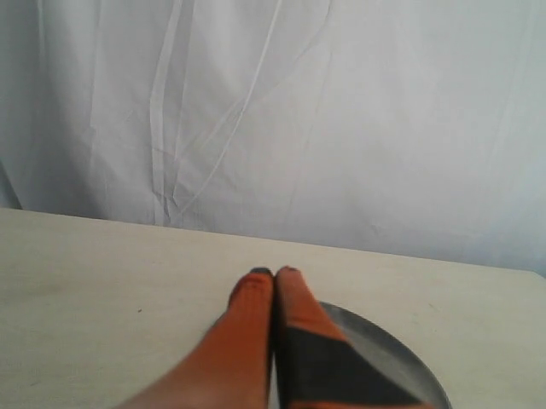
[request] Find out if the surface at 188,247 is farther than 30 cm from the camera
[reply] Yes.
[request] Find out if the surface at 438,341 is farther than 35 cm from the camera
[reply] Yes.
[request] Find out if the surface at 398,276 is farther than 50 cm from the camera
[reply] Yes.
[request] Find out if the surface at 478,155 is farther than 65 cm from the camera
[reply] Yes.
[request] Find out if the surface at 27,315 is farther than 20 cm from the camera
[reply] Yes.
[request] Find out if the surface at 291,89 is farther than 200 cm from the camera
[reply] No.
